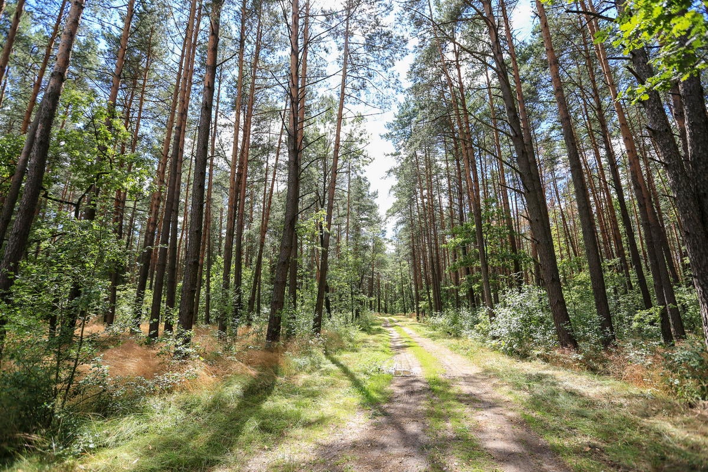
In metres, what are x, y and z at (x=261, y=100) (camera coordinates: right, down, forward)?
(-5.11, -7.53, 15.70)

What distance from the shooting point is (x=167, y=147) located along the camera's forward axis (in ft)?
41.9

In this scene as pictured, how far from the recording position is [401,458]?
3.42 metres

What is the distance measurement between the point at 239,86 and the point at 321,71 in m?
3.96

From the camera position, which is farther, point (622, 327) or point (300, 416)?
point (622, 327)

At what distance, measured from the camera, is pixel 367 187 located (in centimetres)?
2831

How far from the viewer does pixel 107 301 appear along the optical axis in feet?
15.9

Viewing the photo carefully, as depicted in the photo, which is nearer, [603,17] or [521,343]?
[603,17]

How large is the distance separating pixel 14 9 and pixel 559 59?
22.5 metres

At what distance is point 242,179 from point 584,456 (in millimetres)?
14119

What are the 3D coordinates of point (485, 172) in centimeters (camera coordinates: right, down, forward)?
(1054, -509, 2277)

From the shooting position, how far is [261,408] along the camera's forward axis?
16.5ft

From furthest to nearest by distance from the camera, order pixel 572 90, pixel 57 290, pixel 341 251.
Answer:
1. pixel 341 251
2. pixel 572 90
3. pixel 57 290

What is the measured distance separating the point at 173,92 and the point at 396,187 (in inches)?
735

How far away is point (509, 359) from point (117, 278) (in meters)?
16.4

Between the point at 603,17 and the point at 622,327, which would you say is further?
the point at 622,327

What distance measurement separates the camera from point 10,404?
3.21 meters

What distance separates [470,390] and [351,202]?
22.6m

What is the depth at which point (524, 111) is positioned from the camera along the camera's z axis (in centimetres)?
1021

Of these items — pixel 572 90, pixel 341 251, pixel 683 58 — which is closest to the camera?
pixel 683 58

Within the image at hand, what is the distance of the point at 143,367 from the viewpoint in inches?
237

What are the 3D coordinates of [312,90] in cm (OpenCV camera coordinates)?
(-208, -727, 1418)

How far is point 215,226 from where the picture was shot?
3369 cm
